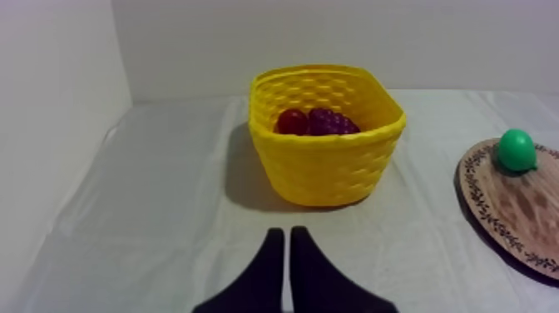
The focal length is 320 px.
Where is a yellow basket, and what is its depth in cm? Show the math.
Position in the image: (324, 169)
Endpoints: (251, 135), (399, 135)
Apparent size = 399 - 251 = 148 px
Real size ≈ 16.8 cm
Distance from the camera = focal length · real size / apparent size = 320 · 16.8 / 148 = 36.3 cm
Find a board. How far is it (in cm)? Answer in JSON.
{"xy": [509, 200], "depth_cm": 35.6}
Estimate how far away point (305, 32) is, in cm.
63.6
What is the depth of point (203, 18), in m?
0.62
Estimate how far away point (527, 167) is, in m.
0.39
